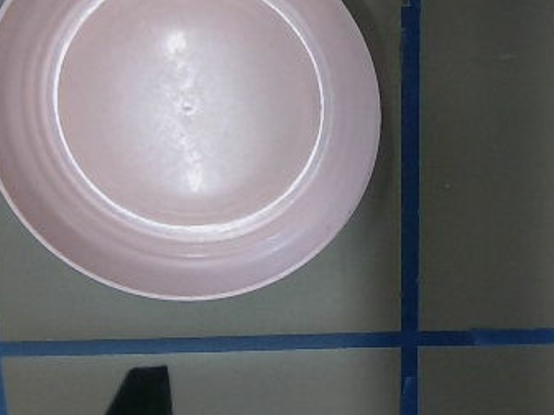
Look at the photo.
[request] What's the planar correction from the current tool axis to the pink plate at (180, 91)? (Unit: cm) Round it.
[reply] left 10 centimetres, up 4 centimetres
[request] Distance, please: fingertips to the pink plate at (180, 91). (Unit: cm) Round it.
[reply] 26 centimetres
